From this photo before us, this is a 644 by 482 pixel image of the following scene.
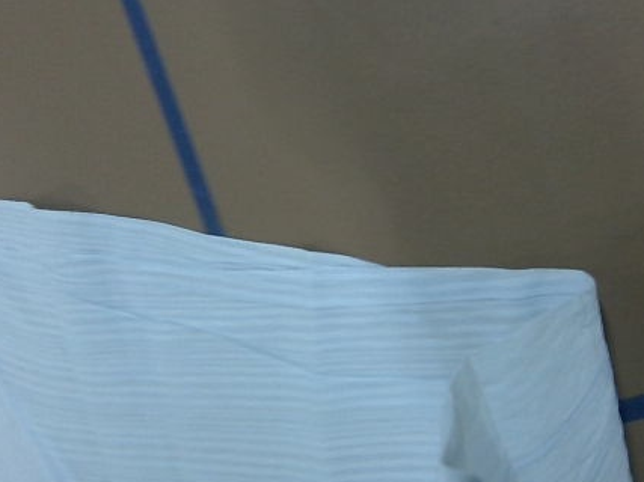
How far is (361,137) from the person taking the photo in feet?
1.029

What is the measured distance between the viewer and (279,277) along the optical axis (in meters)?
0.335

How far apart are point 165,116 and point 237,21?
6.1cm

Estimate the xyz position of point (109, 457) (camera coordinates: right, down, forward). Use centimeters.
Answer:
(-11.1, 11.3, 38.0)

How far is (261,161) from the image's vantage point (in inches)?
13.19

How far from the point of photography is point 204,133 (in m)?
0.345

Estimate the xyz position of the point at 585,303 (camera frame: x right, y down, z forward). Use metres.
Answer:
(0.108, 0.026, 0.280)

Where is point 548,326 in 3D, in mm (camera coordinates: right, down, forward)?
(94, 36, 286)

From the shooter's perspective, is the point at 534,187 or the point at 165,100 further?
the point at 165,100

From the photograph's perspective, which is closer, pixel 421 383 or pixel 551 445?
pixel 551 445

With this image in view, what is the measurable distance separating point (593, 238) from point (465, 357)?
75 millimetres

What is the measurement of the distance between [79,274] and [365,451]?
6.84 inches

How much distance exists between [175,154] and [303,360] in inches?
4.74

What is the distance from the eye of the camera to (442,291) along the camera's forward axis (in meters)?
0.303

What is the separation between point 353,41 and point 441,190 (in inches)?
3.05

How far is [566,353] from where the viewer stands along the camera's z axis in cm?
28.3

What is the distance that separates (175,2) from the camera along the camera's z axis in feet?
1.118

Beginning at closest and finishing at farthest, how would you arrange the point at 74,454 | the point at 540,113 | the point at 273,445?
the point at 540,113 → the point at 273,445 → the point at 74,454

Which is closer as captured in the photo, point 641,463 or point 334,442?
point 641,463

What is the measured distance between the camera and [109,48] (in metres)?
0.360

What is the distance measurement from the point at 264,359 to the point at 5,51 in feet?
0.714

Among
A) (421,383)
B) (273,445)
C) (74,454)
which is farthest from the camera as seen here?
(74,454)

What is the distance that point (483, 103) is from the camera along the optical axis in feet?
0.951
